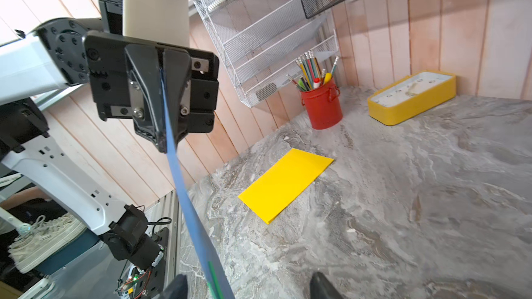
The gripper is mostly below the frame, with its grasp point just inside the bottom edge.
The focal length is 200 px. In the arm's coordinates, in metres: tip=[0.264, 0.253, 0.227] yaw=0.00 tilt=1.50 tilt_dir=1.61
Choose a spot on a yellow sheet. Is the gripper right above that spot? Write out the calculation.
Yellow sheet: at (271, 193)
Going straight down, the gripper lands: below the image
Gap right in the image ≈ -0.053 m
Gap up in the image ≈ 0.338 m
Image right, in the arm's axes = (cos(yaw), sin(yaw)) = (cos(0.00), sin(0.00)) = (1.000, 0.000)
Image up, in the arm's axes = (-sin(yaw), cos(yaw)) = (0.000, 1.000)
Move = gap right · image right + gap up · image up = -0.053 · (1.000, 0.000) + 0.338 · (0.000, 1.000) = (-0.053, 0.338) m
Target = tip + move = (0.264, 0.253) + (-0.053, 0.338) = (0.211, 0.591) m
Length of the move = √((-0.053)² + 0.338²) = 0.342 m
Lined up (within 0.02 m)? 0.342 ≥ 0.02, so no
